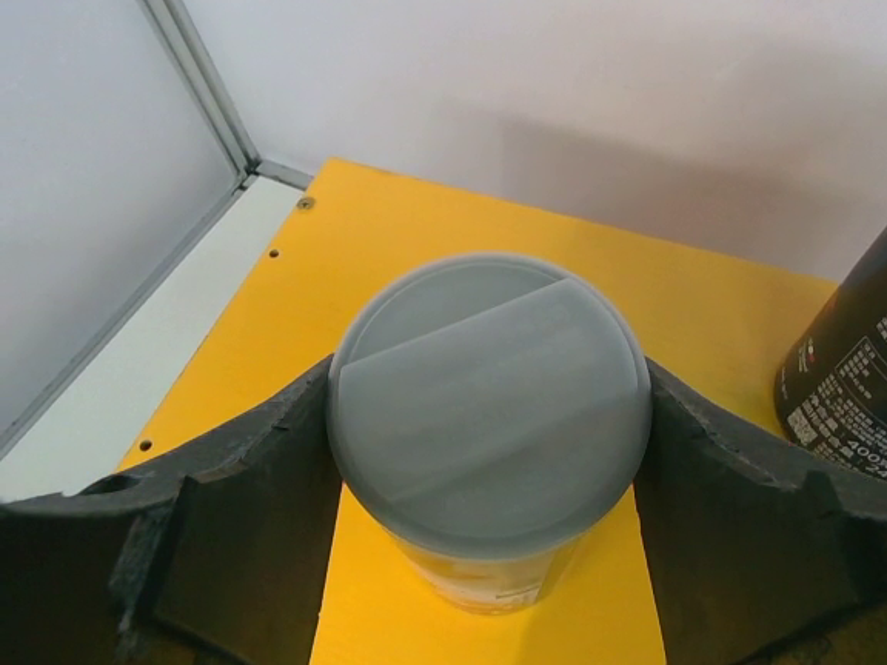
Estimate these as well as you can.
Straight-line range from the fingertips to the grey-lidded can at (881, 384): 121 mm.
